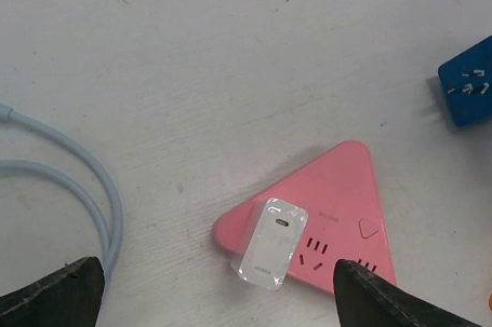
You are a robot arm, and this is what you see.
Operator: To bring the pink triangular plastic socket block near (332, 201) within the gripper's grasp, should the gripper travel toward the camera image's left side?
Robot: no
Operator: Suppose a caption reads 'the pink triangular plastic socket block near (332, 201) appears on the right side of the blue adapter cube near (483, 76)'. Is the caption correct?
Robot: no
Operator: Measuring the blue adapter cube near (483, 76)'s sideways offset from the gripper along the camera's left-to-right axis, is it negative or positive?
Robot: positive
